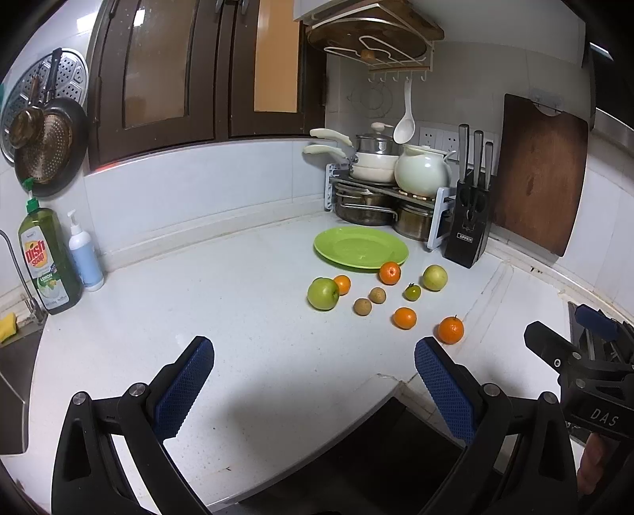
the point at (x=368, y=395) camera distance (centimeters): 25.0
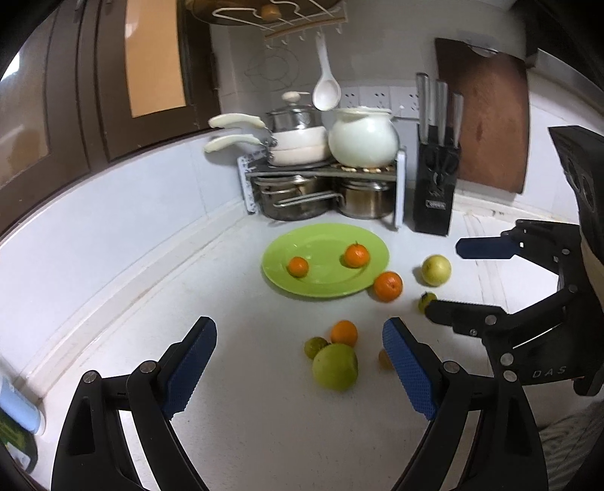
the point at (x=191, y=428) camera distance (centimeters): 18.2
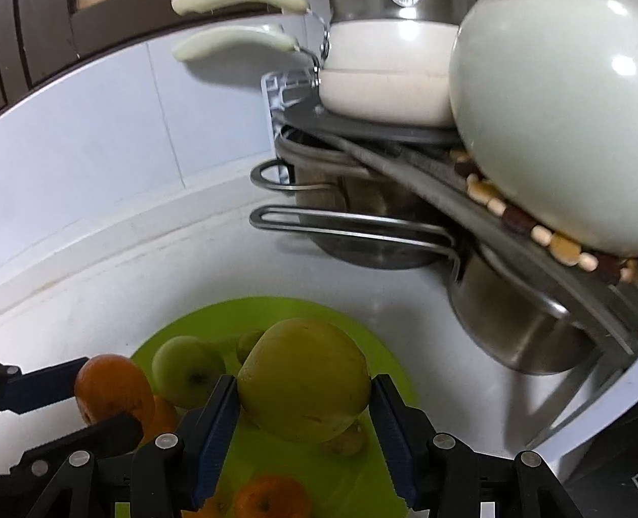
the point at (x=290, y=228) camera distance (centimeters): 23.4
